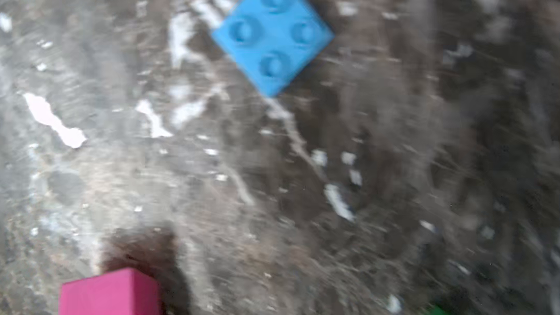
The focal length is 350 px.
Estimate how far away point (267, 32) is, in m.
0.132
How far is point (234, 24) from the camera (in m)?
0.129
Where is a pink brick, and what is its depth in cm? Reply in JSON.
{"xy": [111, 302], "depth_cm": 14.0}
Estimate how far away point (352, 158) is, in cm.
16.0
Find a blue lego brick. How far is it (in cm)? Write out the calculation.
Location: (273, 32)
Endpoints: (236, 63), (307, 1)
Apparent size = √((307 − 236)² + (63 − 1)²) = 94 px
Real size ≈ 3.4 cm
Depth = focal length × real size / apparent size = 350 × 3.4 / 94 = 12.7 cm
